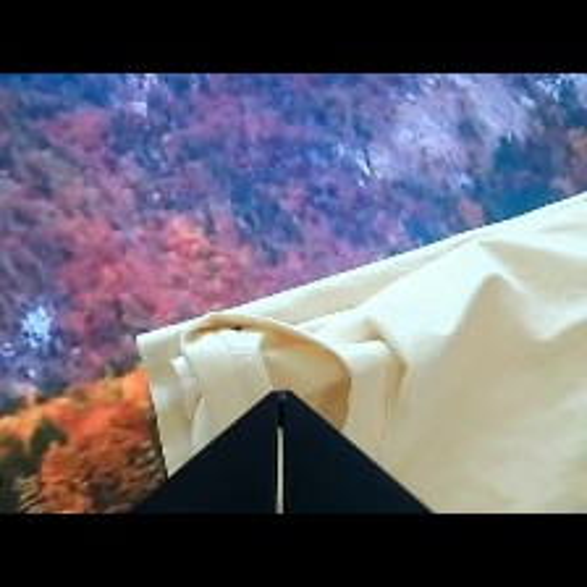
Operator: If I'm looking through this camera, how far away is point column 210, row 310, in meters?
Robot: Depth: 0.396 meters.
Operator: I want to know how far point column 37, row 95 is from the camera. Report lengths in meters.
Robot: Around 0.398 meters.
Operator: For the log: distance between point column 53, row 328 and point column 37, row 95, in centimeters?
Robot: Best guess: 14.8 centimeters.
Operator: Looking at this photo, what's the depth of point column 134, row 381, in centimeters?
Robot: Somewhere near 38.8 centimeters.
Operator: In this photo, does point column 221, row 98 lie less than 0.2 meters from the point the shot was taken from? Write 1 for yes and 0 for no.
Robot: 0
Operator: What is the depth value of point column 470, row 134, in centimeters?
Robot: It's roughly 41.9 centimeters from the lens.
